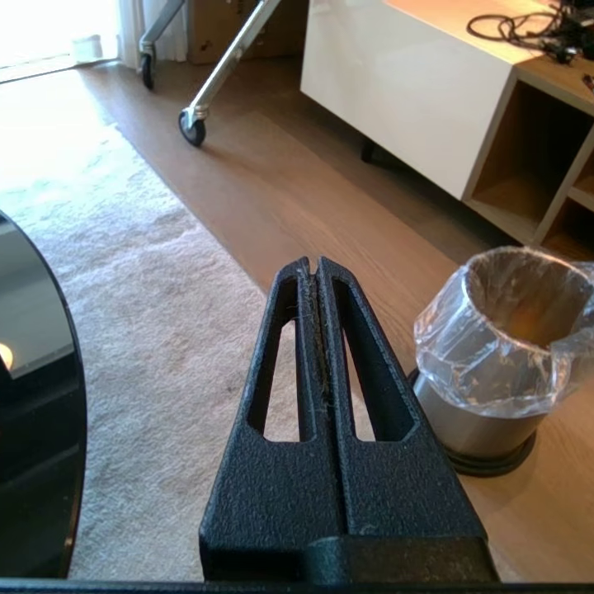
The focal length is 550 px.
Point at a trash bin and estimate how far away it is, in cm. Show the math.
Position in the image: (514, 346)
Edges: (442, 286), (565, 397)
Span in the image = sqrt((565 - 442)^2 + (397 - 286)^2) = 166 px
Actual span ≈ 21.5 cm
Distance from the camera = focal length * actual span / span in the image = 550 * 21.5 / 166 = 71.2 cm
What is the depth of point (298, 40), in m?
1.943
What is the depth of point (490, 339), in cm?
66.9
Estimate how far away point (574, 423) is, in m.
0.950
